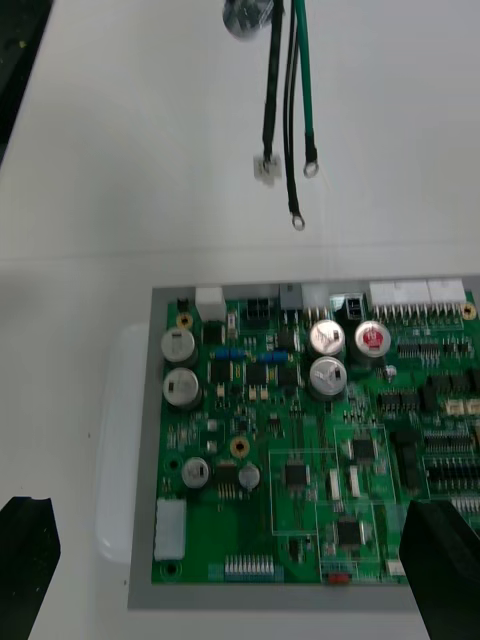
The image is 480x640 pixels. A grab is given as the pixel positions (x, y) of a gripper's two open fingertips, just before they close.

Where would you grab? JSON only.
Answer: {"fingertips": [[133, 527], [209, 529]]}

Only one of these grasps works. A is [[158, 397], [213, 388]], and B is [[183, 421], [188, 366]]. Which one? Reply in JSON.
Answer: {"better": "A", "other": "blocked"}

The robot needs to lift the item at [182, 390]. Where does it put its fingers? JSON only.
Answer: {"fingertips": [[139, 387], [234, 397]]}

